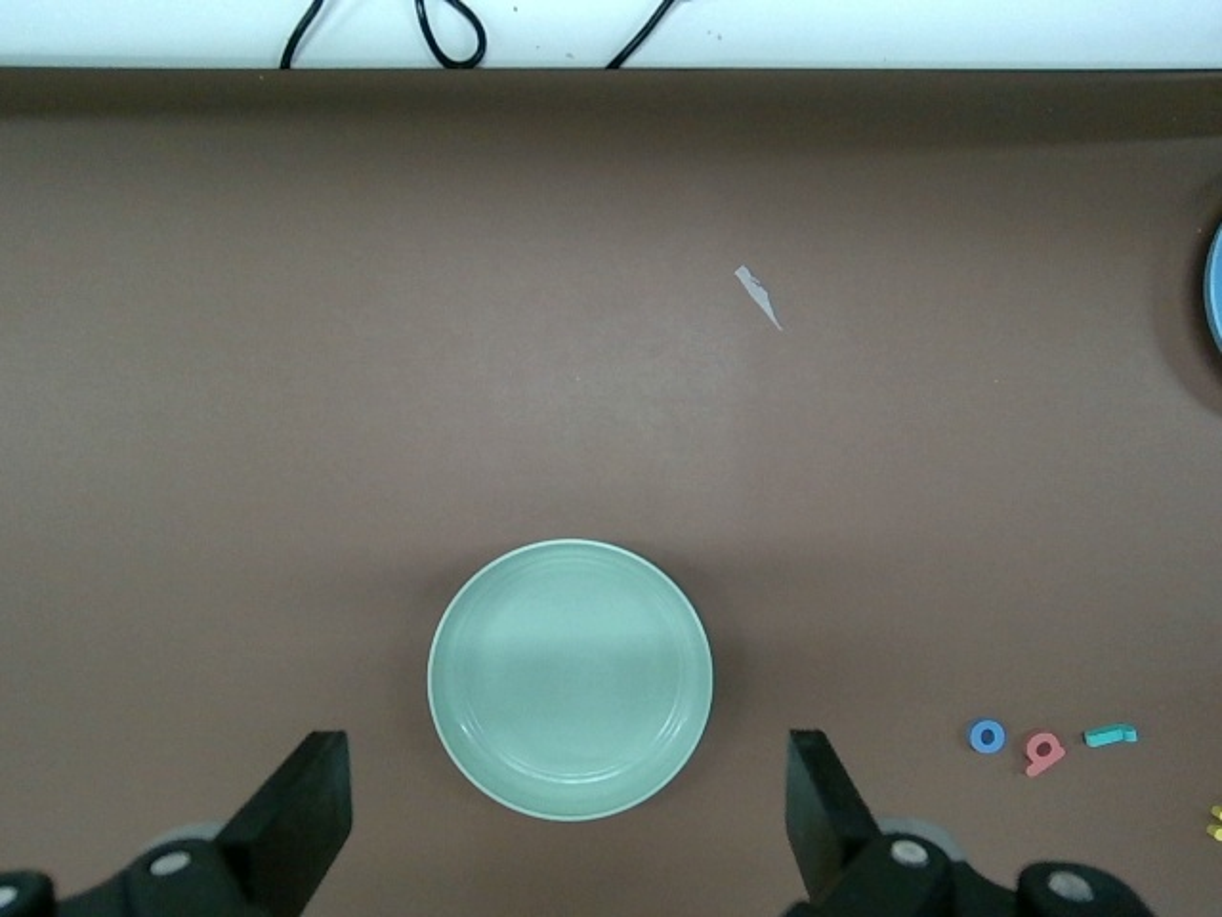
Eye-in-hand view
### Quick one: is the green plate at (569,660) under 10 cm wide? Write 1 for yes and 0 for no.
0

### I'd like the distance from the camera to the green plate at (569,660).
About 538 mm from the camera.

